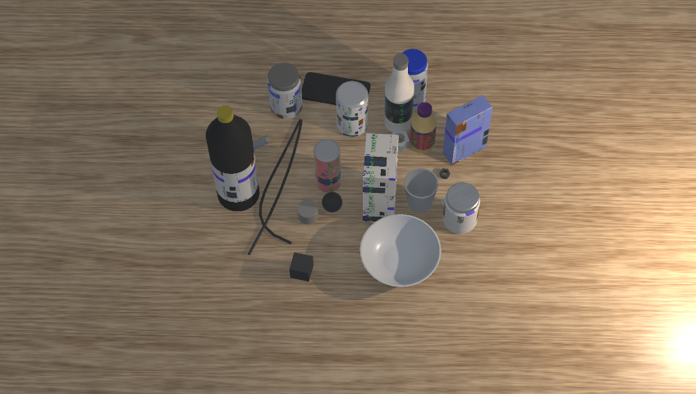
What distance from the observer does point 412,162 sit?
278.4 centimetres

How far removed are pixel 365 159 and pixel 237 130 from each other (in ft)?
0.846

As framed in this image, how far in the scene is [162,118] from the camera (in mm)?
2844

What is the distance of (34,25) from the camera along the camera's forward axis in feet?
9.736

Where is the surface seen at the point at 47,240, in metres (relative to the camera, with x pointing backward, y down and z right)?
(-2.703, 0.090, -0.615)

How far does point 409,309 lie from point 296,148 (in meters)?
0.441

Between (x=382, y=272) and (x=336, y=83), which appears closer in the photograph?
(x=382, y=272)

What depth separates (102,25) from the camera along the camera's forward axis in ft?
9.733

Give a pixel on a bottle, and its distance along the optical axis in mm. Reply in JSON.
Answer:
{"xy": [399, 96], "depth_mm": 2696}

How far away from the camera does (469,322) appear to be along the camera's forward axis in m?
2.604

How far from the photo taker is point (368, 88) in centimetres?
286.6

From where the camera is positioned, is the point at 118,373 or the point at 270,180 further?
the point at 270,180

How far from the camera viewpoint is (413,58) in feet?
8.973

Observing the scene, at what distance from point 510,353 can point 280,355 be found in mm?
449

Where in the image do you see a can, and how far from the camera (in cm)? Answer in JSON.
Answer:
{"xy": [327, 165], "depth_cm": 264.8}

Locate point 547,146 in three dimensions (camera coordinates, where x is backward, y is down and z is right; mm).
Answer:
(-2799, -107, 423)

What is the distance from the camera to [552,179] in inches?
108.68

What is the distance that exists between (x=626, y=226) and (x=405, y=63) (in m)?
0.565
